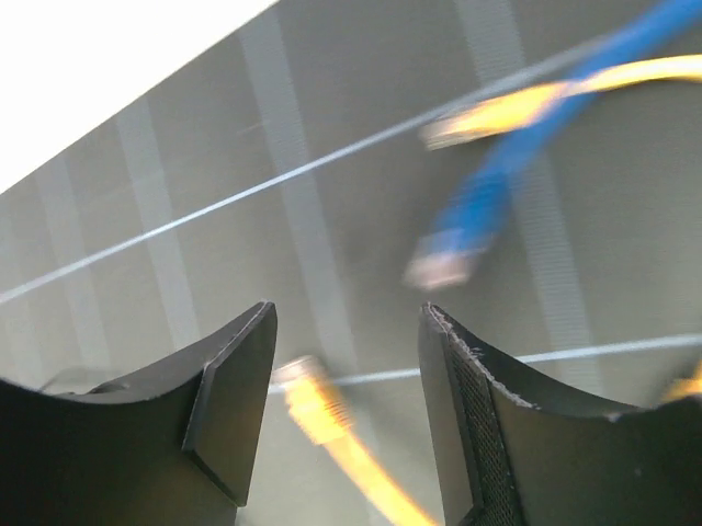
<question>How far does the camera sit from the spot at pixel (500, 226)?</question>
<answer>17.3 cm or so.</answer>
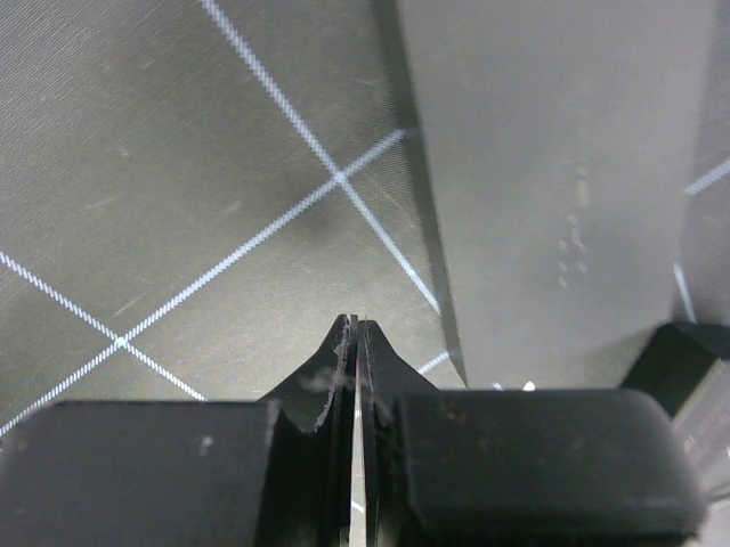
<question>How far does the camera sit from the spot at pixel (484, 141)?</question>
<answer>14.5 cm or so.</answer>
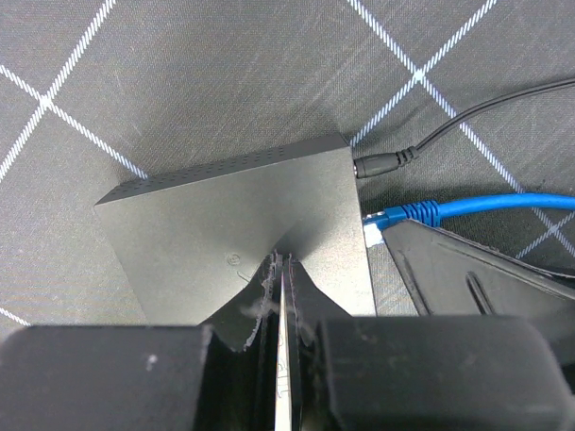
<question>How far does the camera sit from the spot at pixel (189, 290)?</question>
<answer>15.8 cm or so.</answer>
